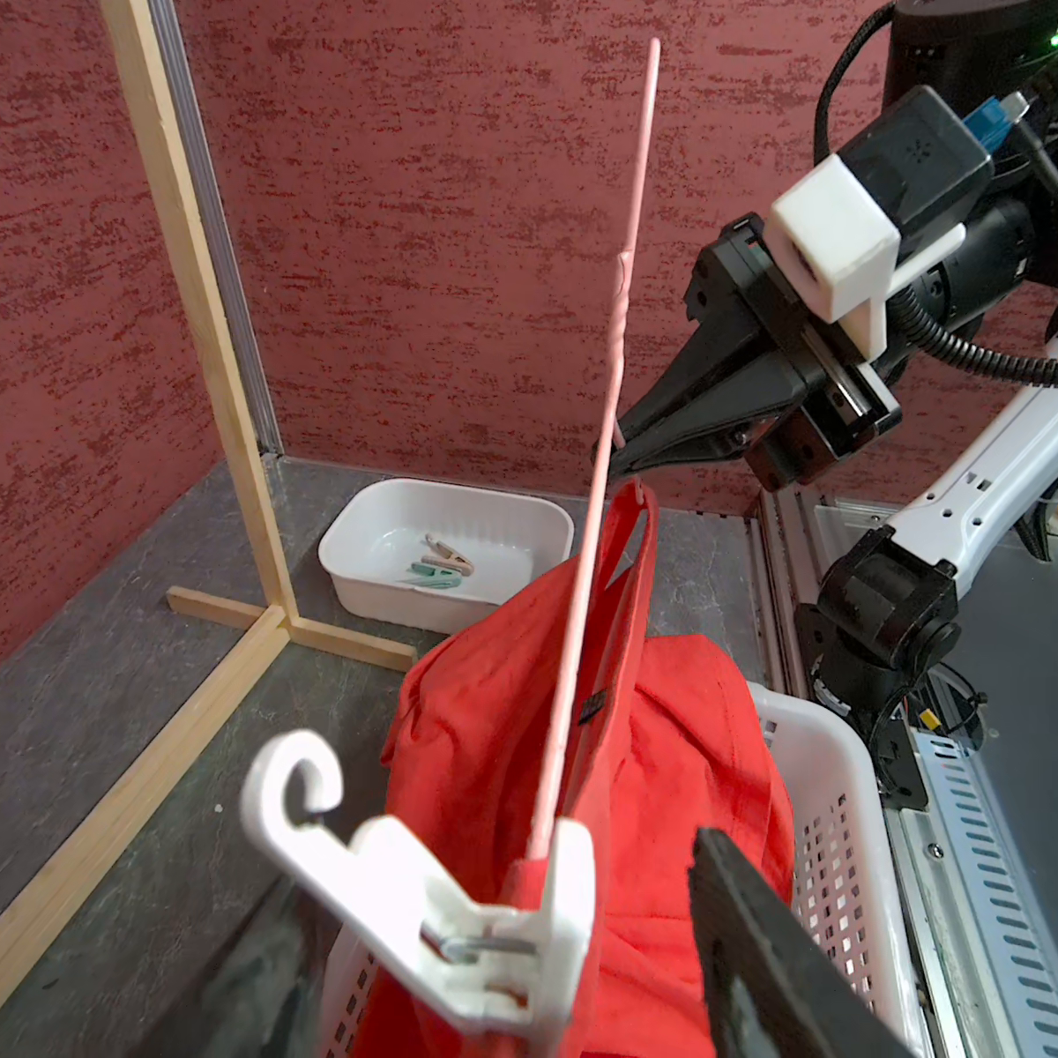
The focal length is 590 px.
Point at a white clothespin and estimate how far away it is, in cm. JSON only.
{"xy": [488, 960], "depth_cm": 8.5}
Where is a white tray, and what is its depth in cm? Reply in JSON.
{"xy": [512, 534], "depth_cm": 68.1}
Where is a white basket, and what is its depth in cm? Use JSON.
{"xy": [847, 905], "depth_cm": 32.6}
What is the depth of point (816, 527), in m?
0.728
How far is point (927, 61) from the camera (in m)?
0.214
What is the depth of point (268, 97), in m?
0.666
